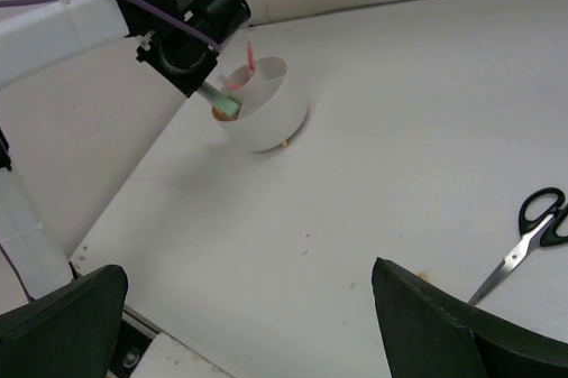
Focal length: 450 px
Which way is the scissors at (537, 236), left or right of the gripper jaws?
The scissors at (537, 236)? right.
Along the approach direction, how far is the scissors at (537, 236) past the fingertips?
About 18.1 cm, forward only.
